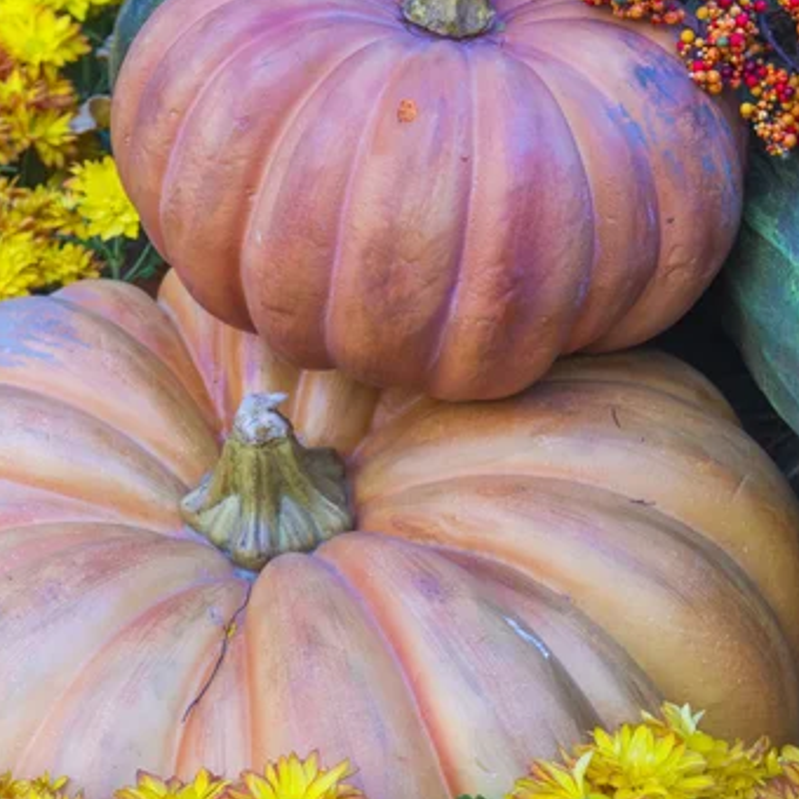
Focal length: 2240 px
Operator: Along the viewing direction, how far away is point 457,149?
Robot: Approximately 91.3 cm.
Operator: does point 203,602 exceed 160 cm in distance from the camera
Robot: No
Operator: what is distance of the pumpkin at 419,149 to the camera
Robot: 91.2 cm.
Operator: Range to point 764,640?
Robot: It's 95.7 cm away.
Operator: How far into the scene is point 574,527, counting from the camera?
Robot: It's about 94.8 cm away.
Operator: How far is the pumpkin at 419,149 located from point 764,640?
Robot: They're about 25.7 cm apart.
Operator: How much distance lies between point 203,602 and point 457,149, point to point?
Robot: Just about 21.7 cm.
